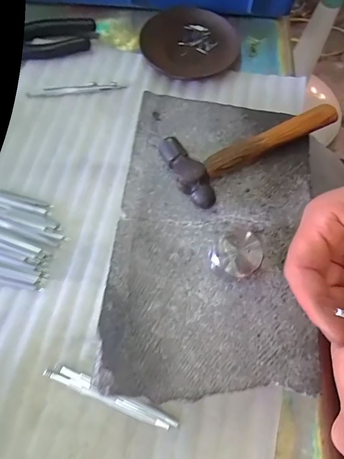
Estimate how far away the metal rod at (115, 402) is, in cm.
25.3
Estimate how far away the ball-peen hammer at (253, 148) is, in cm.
27.4
